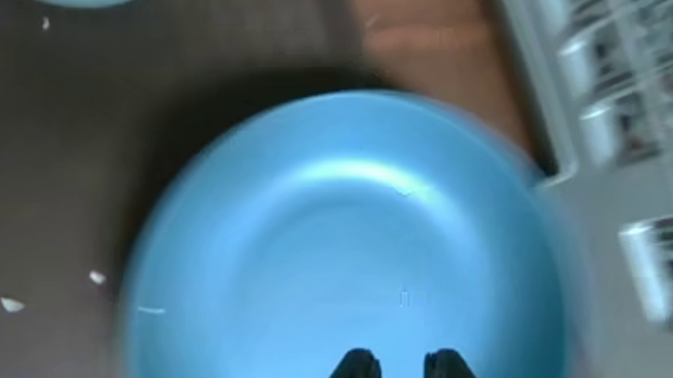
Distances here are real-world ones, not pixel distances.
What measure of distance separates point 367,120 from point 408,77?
0.238 feet

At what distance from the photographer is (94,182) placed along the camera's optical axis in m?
0.279

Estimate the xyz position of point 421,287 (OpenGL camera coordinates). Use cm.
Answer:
(4.7, -5.3, -32.9)

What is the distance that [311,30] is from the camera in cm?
33.5

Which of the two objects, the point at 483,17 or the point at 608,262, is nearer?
the point at 608,262

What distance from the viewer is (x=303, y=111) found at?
28.6 cm

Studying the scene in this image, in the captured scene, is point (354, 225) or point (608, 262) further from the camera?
point (608, 262)

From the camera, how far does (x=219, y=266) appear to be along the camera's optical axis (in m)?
0.292

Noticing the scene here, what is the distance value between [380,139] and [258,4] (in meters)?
0.098

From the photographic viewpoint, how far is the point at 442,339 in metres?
0.327

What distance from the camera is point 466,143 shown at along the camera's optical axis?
30.7 centimetres

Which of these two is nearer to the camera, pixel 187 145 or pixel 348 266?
pixel 187 145

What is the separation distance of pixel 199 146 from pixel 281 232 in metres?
0.058

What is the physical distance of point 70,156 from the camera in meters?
0.277

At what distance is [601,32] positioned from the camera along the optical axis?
313 mm

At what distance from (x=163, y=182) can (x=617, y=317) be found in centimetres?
26.8

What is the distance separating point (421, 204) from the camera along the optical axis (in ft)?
1.081

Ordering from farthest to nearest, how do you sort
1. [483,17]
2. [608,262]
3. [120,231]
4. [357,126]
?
[483,17] > [608,262] > [357,126] > [120,231]

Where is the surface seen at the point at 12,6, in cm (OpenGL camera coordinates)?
(-14.2, 8.1, -27.8)

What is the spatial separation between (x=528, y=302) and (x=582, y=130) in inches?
4.12

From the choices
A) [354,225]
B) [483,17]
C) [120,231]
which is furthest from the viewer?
[483,17]

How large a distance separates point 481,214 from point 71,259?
19.7cm

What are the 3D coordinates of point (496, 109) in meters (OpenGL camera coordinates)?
(0.103, 0.051, -0.381)
